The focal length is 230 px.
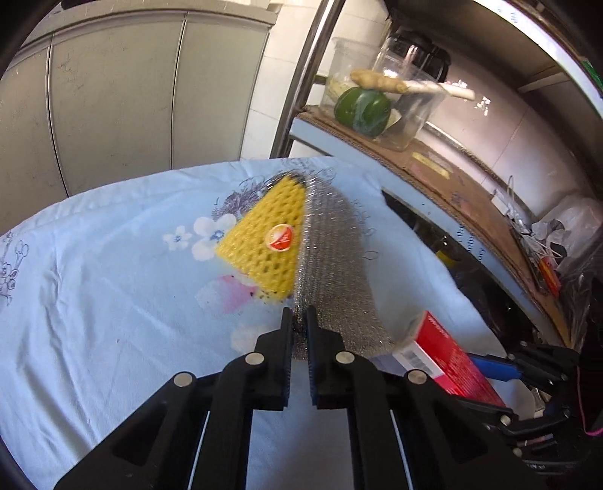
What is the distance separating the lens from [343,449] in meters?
0.103

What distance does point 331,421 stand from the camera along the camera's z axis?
0.376ft

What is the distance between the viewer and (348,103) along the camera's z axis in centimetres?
31.6

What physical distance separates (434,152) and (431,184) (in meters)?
0.331

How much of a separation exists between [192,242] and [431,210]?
0.336 meters

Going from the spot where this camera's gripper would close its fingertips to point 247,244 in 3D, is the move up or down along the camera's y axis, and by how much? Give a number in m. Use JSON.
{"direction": "up", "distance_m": 0.042}

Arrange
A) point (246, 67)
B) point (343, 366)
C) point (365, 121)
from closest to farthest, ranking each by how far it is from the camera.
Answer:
point (343, 366) → point (365, 121) → point (246, 67)

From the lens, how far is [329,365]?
0.077m

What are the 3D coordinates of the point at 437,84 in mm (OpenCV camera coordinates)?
(250, -312, 279)

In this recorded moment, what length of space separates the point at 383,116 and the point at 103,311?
43.4 cm

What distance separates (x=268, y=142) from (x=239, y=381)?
99.5cm

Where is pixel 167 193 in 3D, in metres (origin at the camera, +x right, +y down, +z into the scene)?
(-0.118, -0.056, 0.177)

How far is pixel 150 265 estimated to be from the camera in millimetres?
142

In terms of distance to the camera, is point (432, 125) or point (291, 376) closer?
point (291, 376)

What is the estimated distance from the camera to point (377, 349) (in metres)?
0.135

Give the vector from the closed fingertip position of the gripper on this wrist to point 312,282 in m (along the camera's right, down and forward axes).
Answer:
(0.007, -0.020, 0.002)

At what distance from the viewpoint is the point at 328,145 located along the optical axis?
359 mm

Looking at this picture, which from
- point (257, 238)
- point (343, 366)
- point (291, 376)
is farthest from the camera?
point (257, 238)

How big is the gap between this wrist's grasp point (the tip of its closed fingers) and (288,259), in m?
0.036

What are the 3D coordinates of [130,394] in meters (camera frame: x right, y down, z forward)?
(-0.096, 0.078, 0.088)

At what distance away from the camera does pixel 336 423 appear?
114mm

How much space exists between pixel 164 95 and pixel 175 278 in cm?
68.1

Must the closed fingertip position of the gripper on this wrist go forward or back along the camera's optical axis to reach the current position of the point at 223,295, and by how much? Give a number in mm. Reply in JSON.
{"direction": "forward", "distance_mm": 19}

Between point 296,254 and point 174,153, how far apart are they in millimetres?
786

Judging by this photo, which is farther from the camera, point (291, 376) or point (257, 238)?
point (257, 238)

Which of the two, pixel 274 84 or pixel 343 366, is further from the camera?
pixel 274 84

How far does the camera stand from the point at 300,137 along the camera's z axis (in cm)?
38.1
